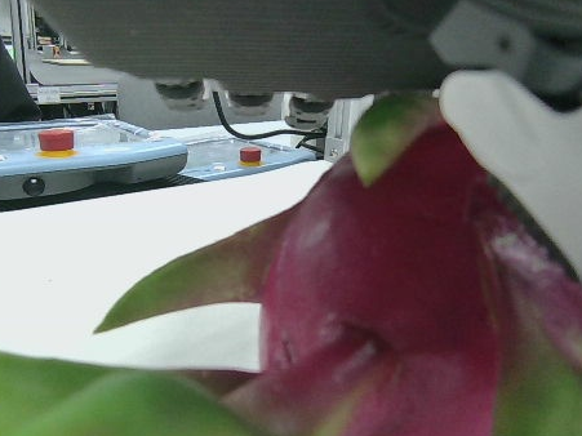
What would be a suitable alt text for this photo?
A close-up of a dragon fruit at a robot gripper, with a white surface and red-buttoned devices behind it.

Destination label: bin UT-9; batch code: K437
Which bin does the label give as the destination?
Bin UT-9

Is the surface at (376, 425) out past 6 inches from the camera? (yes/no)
No.

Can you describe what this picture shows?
A pinkish-red dragon fruit with green-tipped scales fills much of the view beneath a grey gripper, with a white surface and two pale blue devices with red buttons in the background.

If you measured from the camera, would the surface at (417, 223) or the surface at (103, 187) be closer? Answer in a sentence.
The surface at (417, 223) is in front.

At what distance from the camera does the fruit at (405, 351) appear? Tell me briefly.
Approximately 4 inches.

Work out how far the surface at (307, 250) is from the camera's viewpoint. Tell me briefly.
Roughly 4 inches from the viewpoint.

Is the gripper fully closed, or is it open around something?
It is open around the object between its jaws rather than fully closed.

